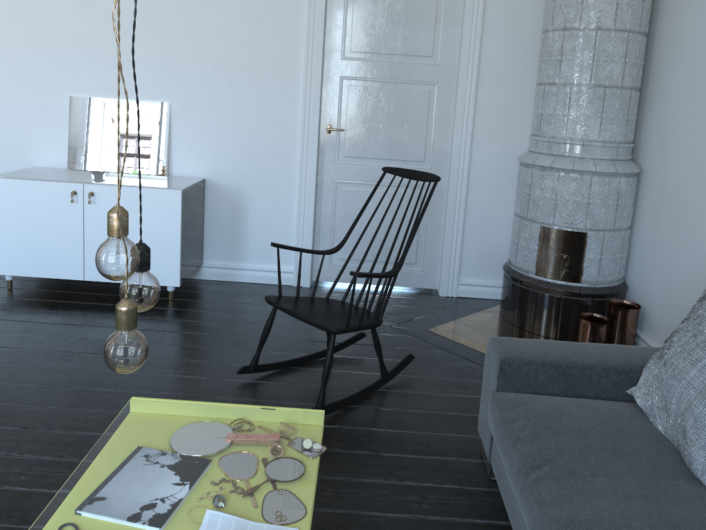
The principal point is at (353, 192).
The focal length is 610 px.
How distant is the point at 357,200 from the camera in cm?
430

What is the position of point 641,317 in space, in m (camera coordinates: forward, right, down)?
(3.54, 1.68, 0.73)

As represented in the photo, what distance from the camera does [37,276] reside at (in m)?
3.80

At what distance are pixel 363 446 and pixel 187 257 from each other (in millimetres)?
7247

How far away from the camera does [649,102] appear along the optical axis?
3.61 m

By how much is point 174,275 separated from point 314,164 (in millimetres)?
1176

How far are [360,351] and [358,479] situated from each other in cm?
111

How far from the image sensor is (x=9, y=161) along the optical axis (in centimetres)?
426

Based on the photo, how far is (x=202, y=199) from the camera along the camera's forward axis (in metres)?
9.55

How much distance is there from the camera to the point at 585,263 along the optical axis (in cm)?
357

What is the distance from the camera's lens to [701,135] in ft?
9.97

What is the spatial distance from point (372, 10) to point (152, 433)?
23.6 feet

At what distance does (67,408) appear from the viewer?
8.33 feet

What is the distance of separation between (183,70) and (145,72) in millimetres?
266

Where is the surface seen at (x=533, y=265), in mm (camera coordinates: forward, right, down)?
(3705, 1104, 444)

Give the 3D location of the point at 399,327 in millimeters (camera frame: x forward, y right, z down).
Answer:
(3673, 282, 815)

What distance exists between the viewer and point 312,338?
11.2 feet

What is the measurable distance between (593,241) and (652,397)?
174 cm

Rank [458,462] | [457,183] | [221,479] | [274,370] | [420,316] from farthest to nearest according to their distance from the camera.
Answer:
[221,479]
[457,183]
[420,316]
[274,370]
[458,462]

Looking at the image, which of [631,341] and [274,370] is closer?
[274,370]

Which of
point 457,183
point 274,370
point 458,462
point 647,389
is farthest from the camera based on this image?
point 457,183

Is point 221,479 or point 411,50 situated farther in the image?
point 221,479

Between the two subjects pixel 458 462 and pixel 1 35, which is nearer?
pixel 458 462
